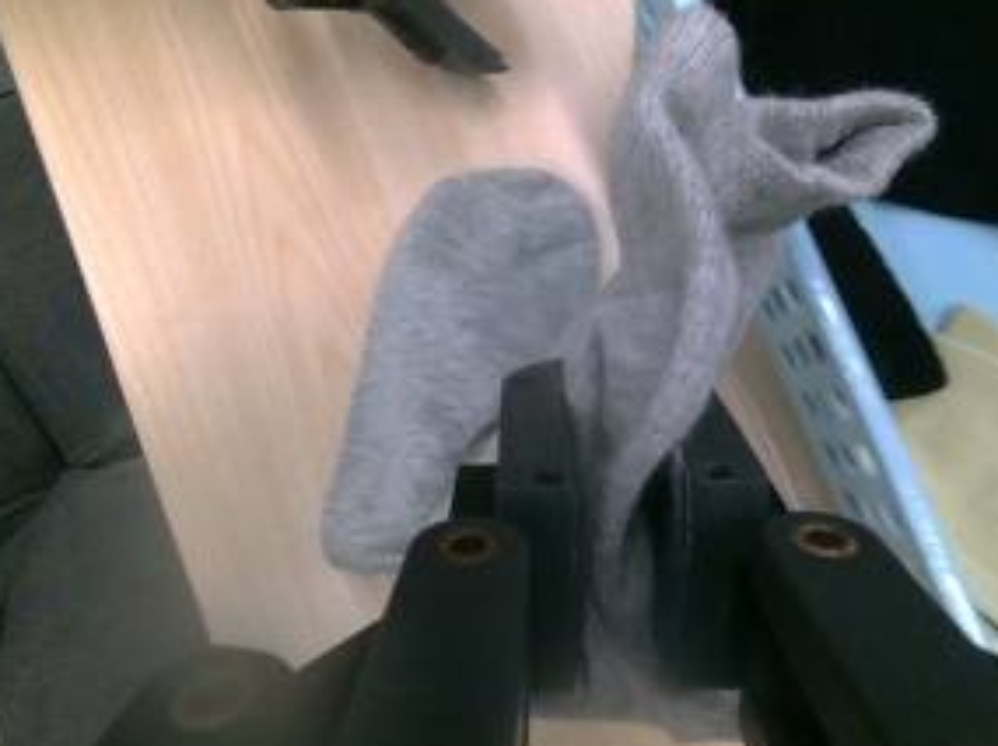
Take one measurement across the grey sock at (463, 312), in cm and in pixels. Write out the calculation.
Real size ~ 12.4 cm
Edges: (327, 511), (555, 179)
Size in the image = sqrt((555 - 327)**2 + (511 - 179)**2) = 403 px
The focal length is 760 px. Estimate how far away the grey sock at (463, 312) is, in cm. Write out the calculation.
Distance = focal length * real size / size in the image = 760 * 12.4 / 403 = 23.4 cm
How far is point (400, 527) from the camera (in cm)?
20.5
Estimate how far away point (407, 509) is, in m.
0.205
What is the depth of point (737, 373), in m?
0.240
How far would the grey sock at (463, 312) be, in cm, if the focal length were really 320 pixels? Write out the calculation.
Distance = focal length * real size / size in the image = 320 * 12.4 / 403 = 9.8 cm
